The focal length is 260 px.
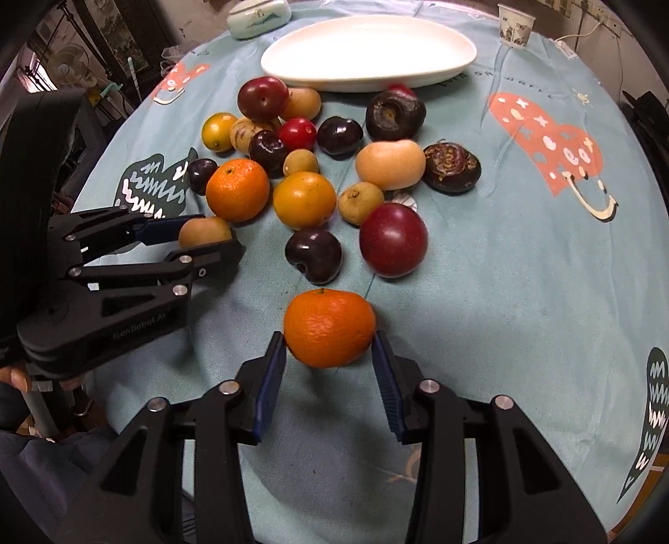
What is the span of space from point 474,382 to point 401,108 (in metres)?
0.186

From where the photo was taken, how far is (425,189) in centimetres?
16.4

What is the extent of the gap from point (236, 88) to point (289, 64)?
0.075 m

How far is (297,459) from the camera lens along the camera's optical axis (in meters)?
0.118

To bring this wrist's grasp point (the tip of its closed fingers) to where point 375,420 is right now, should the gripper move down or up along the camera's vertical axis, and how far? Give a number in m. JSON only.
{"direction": "down", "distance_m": 0.043}

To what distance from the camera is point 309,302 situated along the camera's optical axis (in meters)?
0.107

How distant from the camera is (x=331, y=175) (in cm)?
17.9

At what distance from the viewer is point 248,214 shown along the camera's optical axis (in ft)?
0.533

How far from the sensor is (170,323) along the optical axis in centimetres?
9.2

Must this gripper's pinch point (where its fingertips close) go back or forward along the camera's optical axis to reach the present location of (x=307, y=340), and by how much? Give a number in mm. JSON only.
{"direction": "back", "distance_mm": 29}

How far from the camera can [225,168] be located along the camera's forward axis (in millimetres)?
152

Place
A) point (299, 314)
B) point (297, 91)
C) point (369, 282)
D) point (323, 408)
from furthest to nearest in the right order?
point (297, 91)
point (369, 282)
point (323, 408)
point (299, 314)

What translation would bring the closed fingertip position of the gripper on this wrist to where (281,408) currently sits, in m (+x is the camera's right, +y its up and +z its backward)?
(-0.030, -0.041, -0.002)

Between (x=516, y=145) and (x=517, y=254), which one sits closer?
(x=517, y=254)

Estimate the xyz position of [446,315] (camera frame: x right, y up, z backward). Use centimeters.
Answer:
(6.6, -2.4, -13.6)

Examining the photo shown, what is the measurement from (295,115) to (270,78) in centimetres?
4.0

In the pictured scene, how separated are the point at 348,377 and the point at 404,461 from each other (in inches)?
2.36

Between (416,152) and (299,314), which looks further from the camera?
(416,152)

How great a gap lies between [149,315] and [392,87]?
0.751 feet

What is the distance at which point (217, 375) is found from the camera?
0.469 feet

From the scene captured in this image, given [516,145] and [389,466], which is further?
[516,145]

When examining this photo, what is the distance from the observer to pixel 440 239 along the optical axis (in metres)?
0.151

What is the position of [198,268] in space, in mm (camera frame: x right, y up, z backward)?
(-71, 3, -125)

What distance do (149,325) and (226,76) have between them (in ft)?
1.214

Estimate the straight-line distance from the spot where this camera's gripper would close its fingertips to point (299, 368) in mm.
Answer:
27

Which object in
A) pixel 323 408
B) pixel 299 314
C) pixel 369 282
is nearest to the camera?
pixel 299 314

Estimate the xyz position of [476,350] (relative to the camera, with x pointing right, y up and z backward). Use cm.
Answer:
(8.3, -4.4, -12.6)
